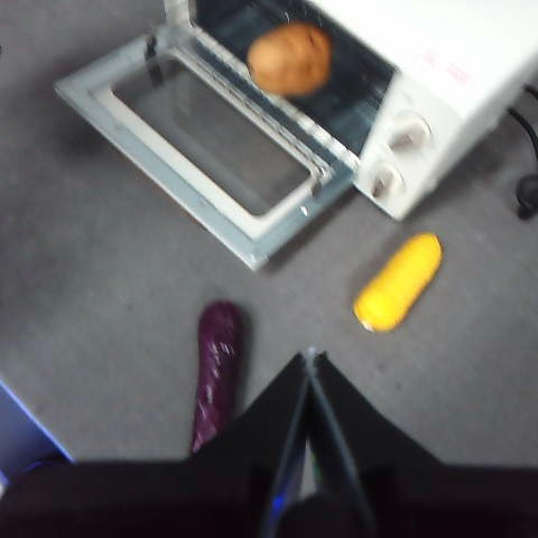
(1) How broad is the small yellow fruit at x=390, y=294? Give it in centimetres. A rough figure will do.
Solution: Around 5 centimetres, I'd say.
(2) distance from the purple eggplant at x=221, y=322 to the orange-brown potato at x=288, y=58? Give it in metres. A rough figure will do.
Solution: I get 0.25 metres.
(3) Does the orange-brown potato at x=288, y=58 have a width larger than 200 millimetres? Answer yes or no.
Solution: No.
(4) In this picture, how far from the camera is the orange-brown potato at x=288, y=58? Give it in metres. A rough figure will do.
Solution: 0.47 metres.
